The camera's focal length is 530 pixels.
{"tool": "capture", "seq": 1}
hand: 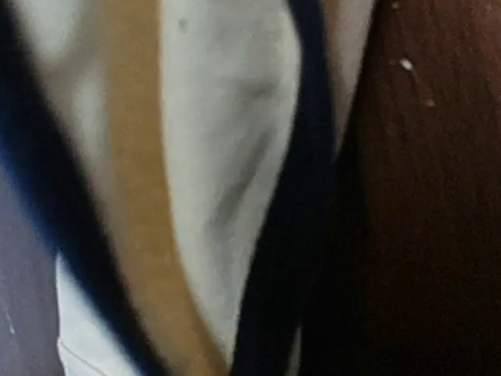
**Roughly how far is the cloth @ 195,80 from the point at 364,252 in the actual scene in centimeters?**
About 4.1 cm apart.

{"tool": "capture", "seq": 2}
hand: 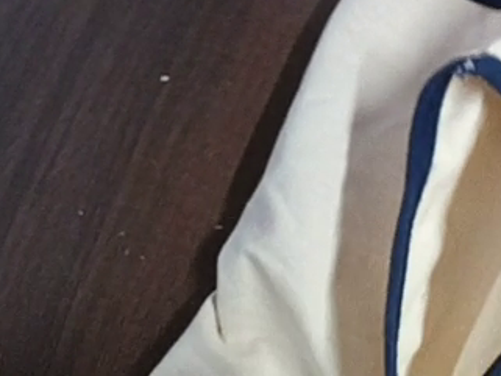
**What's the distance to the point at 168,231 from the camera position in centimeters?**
The camera is 15.6 cm from the point at 168,231.

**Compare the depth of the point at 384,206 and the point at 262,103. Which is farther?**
It would be the point at 262,103.

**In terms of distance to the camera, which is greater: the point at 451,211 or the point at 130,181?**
The point at 130,181 is more distant.

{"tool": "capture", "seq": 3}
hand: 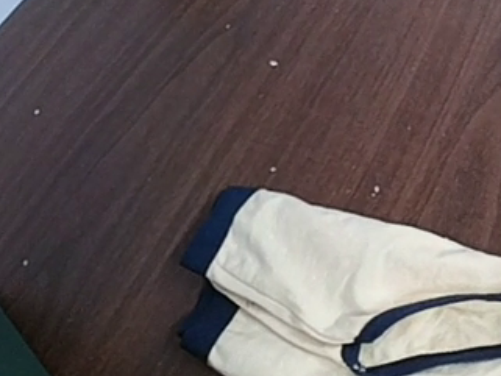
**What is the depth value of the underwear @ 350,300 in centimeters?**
The depth is 23.4 cm.

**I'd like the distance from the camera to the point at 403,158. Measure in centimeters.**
About 27.4 cm from the camera.

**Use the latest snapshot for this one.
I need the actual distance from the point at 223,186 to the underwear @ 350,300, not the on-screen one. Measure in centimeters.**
approx 10.0 cm

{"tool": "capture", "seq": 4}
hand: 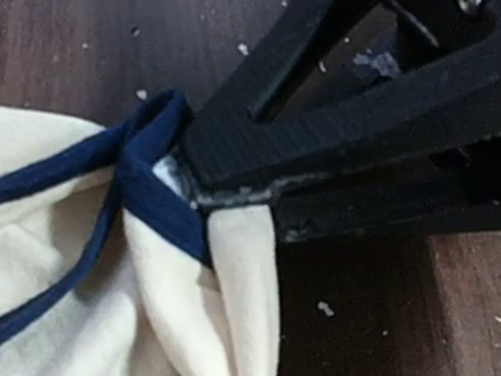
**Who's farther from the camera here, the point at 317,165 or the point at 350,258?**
The point at 350,258 lies farther out.

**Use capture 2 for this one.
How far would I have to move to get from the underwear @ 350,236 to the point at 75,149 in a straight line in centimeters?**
Looks like 9.1 cm.

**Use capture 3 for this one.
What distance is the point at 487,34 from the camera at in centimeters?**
I'd estimate 30.0 cm.

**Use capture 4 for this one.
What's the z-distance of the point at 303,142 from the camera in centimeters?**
About 9.2 cm.

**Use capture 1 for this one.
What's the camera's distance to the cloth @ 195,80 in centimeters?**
It's 8.5 cm away.

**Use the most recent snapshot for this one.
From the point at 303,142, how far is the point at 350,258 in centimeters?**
~5.8 cm

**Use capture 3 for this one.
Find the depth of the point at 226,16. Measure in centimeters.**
36.4 cm from the camera.

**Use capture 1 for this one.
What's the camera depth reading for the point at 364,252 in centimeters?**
Close to 8.8 cm.

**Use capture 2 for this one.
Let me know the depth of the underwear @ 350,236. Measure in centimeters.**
It's 14.2 cm away.

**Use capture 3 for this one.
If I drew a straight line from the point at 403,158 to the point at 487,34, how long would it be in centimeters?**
It's about 10.8 cm.

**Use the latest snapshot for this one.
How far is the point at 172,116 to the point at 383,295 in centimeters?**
Roughly 7.6 cm in a straight line.

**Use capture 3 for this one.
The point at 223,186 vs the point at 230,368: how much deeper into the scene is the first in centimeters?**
The point at 223,186 is farther by 5.7 cm.

